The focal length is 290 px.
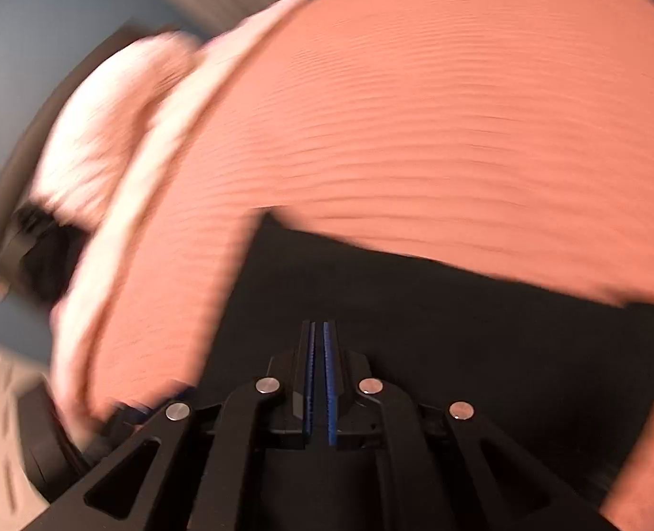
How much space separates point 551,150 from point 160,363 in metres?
0.439

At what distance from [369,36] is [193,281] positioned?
475 millimetres

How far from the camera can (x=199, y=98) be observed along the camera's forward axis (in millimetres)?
621

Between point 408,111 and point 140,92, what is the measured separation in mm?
961

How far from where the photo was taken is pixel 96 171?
640 millimetres

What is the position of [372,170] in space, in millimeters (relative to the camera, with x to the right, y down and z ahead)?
(40, -83, 249)

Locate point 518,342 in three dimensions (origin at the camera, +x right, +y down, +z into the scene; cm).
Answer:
(10.5, 4.3, 13.3)

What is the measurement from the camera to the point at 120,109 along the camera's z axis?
67.6 cm

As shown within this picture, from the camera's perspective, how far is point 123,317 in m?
0.402

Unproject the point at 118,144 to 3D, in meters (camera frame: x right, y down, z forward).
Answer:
(-0.662, -0.381, 0.707)

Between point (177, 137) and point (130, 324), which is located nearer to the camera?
point (130, 324)

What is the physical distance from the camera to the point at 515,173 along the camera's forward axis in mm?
175

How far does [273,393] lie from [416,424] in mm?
40

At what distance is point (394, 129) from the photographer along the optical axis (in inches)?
10.10

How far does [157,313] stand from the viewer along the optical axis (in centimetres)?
34.1

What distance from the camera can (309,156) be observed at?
1.002 feet

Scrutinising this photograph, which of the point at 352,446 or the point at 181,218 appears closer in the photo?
the point at 352,446

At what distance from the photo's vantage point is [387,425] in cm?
6.5

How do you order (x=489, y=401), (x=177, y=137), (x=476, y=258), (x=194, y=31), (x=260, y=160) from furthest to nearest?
(x=194, y=31) → (x=177, y=137) → (x=260, y=160) → (x=476, y=258) → (x=489, y=401)

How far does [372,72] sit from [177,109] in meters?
0.598

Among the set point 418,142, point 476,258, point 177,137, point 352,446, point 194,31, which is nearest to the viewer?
point 352,446

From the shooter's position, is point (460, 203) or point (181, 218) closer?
point (460, 203)

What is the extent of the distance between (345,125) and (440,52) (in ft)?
0.544
